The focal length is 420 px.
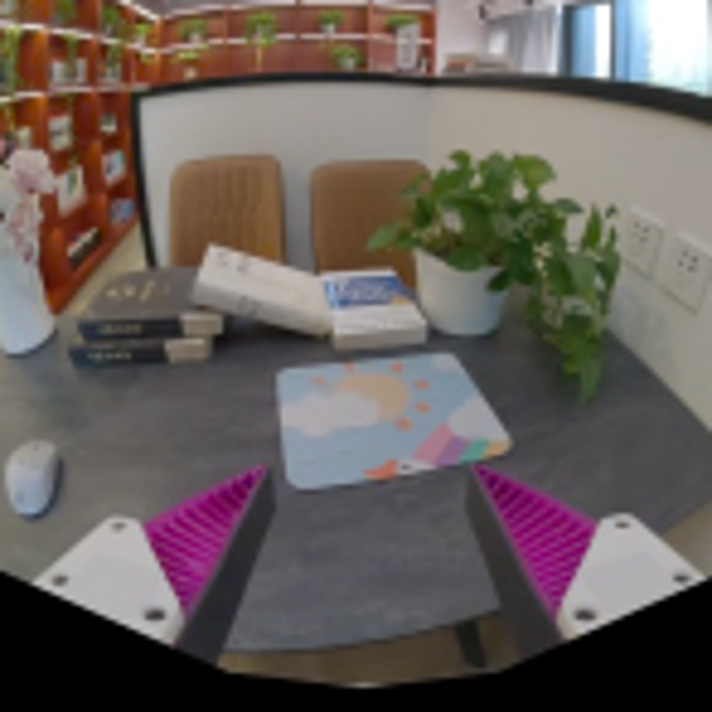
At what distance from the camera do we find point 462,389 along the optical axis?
0.544 m

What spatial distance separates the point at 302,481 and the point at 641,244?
60.5cm

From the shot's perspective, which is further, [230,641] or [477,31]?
[477,31]

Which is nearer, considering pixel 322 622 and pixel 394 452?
pixel 322 622

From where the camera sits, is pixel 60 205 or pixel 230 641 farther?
pixel 60 205

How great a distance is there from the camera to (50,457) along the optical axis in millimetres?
383

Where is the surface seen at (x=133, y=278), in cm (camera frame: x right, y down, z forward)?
(-38.8, -12.4, 65.5)

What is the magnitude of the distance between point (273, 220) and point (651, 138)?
1.191 metres

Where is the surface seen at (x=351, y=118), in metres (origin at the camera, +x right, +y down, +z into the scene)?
(-0.021, -0.862, 1.378)

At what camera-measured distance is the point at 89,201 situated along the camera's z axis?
8.930 feet

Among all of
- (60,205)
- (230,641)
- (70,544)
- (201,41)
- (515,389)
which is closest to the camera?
(230,641)

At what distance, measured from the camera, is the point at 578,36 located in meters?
2.376

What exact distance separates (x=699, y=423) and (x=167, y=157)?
1722mm

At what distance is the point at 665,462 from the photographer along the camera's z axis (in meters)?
0.412

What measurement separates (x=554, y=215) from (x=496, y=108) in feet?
2.072

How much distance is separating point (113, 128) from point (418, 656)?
4.052 meters

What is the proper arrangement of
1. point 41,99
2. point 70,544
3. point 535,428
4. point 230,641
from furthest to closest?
point 41,99, point 535,428, point 70,544, point 230,641

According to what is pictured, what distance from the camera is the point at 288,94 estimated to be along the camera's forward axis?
4.252 feet

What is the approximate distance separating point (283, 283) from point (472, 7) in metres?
4.700

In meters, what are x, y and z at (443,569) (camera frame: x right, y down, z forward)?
(0.076, 0.195, 0.342)

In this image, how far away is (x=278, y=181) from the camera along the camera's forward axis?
1.350 m

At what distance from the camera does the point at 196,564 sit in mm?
95

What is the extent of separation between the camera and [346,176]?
114.5cm
